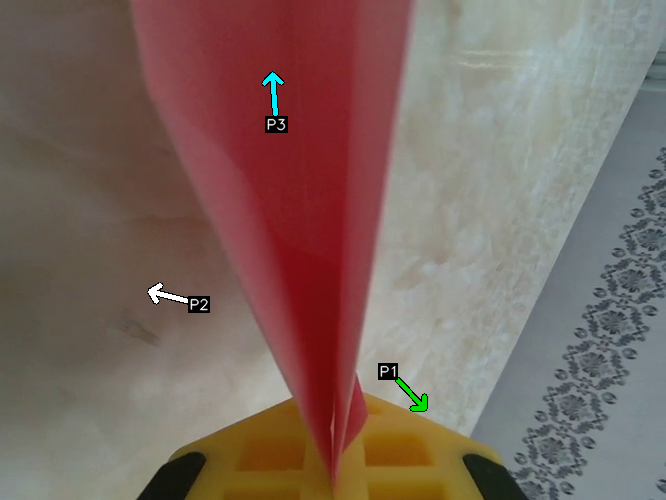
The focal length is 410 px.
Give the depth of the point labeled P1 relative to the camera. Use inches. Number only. 12.3
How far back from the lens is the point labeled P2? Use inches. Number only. 3.9
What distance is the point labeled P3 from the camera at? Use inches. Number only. 4.0
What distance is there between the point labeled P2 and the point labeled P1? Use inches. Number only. 10.4
